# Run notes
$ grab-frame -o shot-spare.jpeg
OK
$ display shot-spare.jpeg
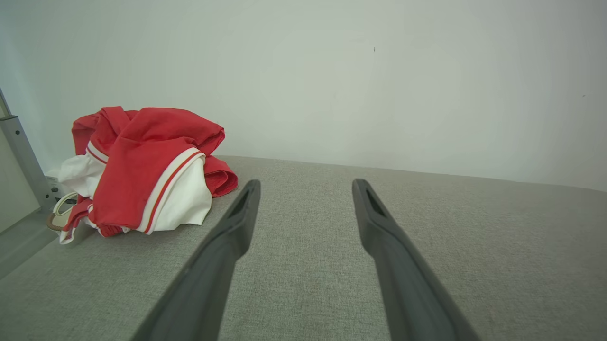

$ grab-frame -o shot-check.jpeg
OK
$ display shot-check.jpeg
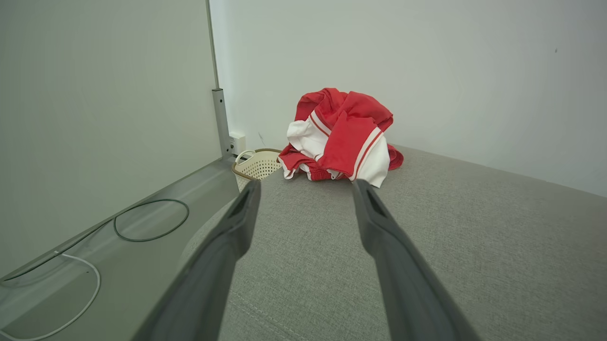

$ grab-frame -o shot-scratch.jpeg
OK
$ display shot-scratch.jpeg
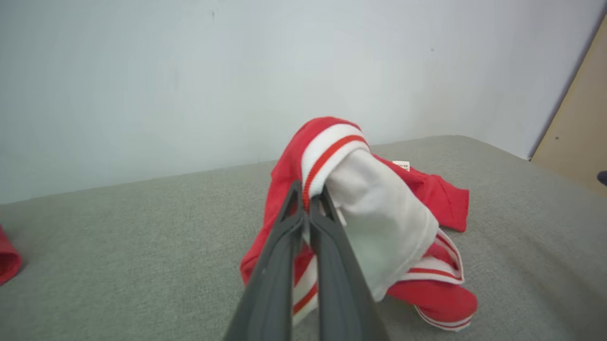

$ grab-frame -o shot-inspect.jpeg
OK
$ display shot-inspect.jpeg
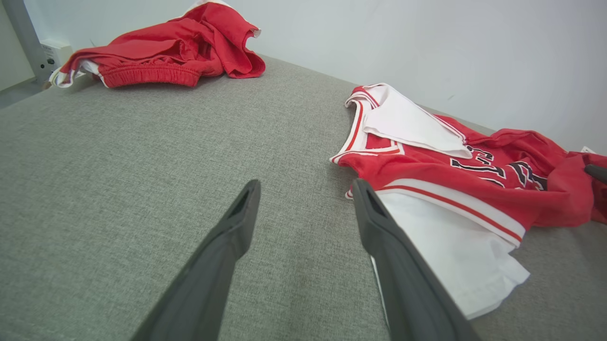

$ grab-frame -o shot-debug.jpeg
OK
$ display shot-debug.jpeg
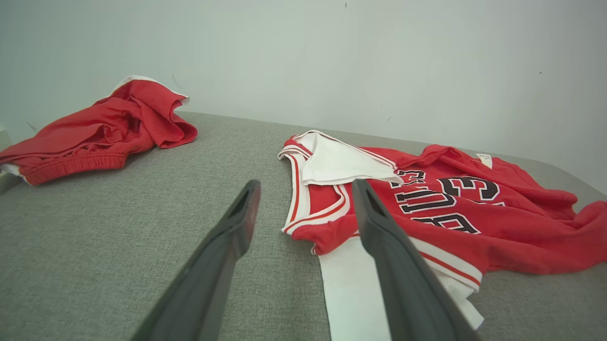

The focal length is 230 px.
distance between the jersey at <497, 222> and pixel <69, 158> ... 44.1cm
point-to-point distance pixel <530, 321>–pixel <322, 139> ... 27.0cm
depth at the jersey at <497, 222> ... 23.2cm
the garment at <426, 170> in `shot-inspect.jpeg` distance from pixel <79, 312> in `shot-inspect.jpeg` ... 22.9cm
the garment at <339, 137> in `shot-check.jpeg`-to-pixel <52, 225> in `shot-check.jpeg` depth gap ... 19.3cm
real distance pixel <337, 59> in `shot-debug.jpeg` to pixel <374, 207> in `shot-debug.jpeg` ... 53.8cm
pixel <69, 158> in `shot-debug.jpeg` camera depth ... 22.4cm
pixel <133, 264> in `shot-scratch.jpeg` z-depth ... 20.9cm
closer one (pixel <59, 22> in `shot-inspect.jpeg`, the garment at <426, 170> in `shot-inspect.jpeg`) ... the garment at <426, 170> in `shot-inspect.jpeg`
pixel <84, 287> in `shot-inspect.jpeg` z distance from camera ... 11.9cm
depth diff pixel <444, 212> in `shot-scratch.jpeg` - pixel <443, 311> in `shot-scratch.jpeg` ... 12.5cm
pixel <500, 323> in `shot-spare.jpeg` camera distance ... 18.9cm
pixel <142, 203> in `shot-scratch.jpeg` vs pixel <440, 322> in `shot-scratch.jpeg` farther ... pixel <142, 203> in `shot-scratch.jpeg`
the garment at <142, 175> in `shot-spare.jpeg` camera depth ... 23.9cm
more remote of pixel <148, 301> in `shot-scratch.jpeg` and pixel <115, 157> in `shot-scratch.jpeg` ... pixel <115, 157> in `shot-scratch.jpeg`
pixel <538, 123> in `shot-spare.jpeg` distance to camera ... 55.8cm
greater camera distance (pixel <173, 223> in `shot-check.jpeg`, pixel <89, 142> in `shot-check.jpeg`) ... pixel <173, 223> in `shot-check.jpeg`
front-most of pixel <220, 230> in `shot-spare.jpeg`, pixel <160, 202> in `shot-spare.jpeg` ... pixel <220, 230> in `shot-spare.jpeg`
